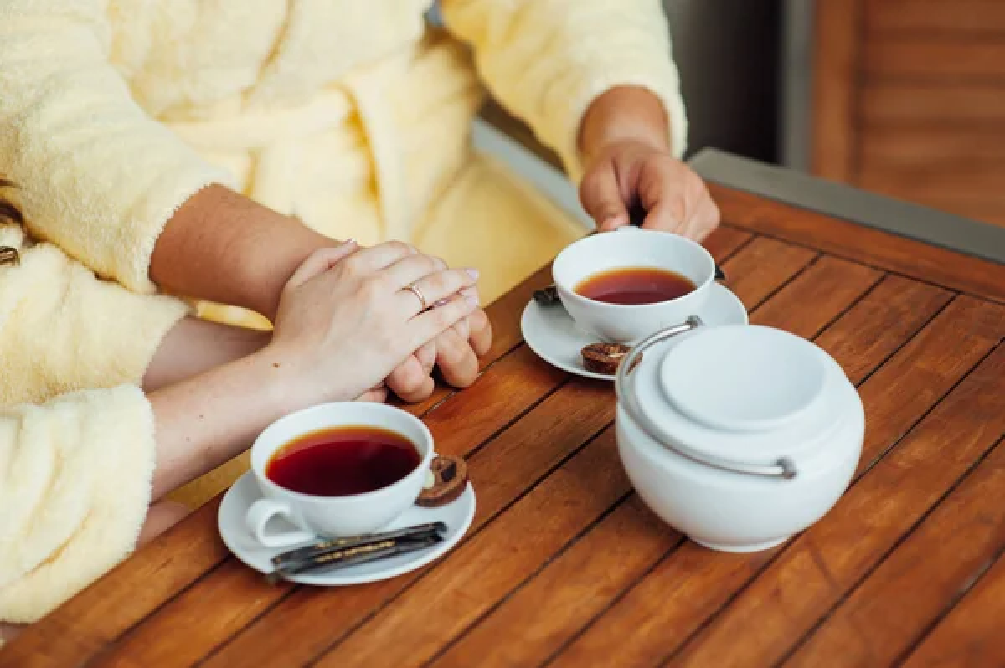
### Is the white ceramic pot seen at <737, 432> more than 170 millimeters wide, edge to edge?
nope

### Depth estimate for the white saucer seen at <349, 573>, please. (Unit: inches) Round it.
47 inches

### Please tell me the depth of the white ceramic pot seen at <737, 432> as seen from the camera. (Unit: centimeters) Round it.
115 centimeters

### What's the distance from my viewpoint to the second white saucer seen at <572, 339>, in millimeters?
1403 millimeters

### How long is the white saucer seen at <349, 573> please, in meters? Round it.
0.14 meters

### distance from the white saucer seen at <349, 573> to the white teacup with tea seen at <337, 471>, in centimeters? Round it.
7 centimeters

